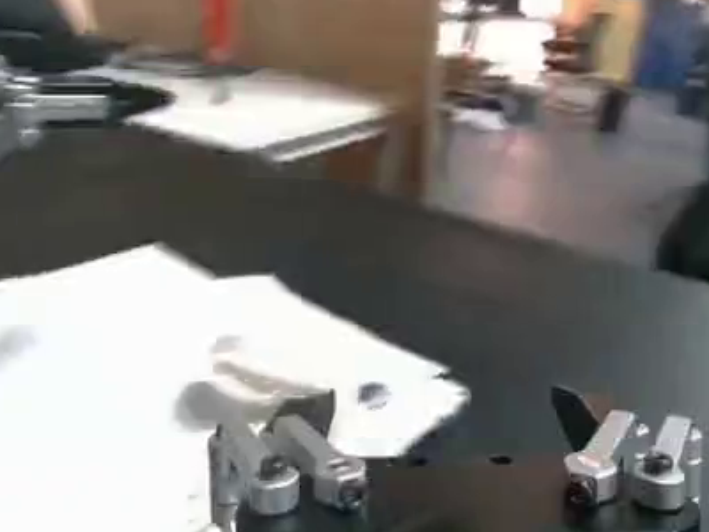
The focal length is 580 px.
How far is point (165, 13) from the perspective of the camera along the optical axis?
1738mm

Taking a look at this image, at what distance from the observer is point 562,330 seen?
0.463 meters

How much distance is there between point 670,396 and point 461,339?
0.512 ft

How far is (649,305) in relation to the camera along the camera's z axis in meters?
0.501

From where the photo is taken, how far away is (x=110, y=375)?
0.394 meters

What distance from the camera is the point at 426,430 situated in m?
0.351

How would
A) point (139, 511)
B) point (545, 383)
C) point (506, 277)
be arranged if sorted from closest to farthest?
point (139, 511)
point (545, 383)
point (506, 277)

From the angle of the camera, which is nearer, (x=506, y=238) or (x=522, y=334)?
(x=522, y=334)

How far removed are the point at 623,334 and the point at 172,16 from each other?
1666 millimetres

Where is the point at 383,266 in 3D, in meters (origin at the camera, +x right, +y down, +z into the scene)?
(0.030, 0.001, 0.577)

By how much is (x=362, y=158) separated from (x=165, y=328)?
0.953 meters

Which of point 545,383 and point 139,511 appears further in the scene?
point 545,383

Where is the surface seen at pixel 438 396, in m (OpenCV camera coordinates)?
(0.057, 0.087, 0.383)

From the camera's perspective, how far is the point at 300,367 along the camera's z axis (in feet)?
1.331

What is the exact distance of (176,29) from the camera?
1.742 m

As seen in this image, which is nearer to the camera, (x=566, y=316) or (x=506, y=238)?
(x=566, y=316)

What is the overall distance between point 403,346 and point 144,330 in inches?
7.57

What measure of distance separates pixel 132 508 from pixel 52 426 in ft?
0.280

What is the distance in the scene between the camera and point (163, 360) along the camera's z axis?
41.3cm

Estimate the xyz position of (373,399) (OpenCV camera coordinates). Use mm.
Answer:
(13, 86, 376)

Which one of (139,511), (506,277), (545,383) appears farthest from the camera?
(506,277)

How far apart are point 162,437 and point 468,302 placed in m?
0.276

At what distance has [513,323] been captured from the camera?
47.6cm
